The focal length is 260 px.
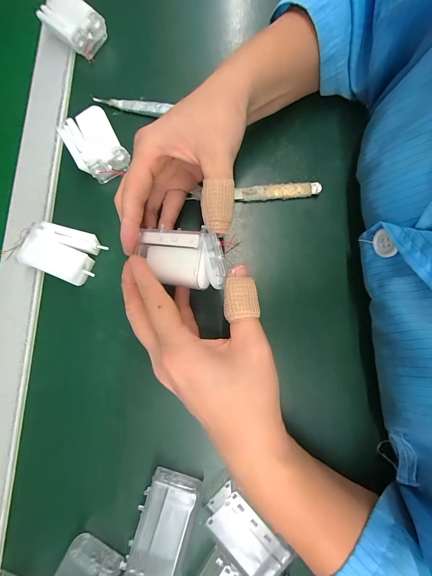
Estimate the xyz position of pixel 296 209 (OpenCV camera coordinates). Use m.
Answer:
(0.075, -0.074, 0.248)

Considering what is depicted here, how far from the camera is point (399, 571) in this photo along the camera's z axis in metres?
0.134

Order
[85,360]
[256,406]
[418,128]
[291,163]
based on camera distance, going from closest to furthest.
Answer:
[256,406] < [418,128] < [85,360] < [291,163]

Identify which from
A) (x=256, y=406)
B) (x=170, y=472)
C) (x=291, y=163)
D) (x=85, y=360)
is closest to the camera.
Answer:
(x=256, y=406)

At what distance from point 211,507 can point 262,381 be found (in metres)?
0.124

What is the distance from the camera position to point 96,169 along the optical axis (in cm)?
23.4

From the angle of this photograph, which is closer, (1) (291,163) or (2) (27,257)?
(2) (27,257)

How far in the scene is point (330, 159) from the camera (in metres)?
0.253

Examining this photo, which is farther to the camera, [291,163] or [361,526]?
[291,163]

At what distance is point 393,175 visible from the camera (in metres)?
0.184

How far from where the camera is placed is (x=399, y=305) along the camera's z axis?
0.168 metres

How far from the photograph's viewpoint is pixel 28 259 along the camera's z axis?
217 millimetres

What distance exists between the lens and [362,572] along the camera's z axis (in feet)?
0.449

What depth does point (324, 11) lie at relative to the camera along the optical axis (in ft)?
0.646

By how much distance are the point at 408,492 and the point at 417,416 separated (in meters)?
0.055

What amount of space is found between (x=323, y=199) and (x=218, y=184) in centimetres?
12.5

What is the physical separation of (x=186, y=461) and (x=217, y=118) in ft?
0.832

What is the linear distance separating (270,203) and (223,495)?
244 millimetres

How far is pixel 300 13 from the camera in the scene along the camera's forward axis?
7.68 inches

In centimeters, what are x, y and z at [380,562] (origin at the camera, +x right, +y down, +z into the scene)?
(8.5, 14.2, 13.7)

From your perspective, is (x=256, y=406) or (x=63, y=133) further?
(x=63, y=133)

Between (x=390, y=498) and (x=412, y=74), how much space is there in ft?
0.902

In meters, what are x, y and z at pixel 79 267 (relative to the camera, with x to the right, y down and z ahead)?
(-0.113, -0.017, 0.221)
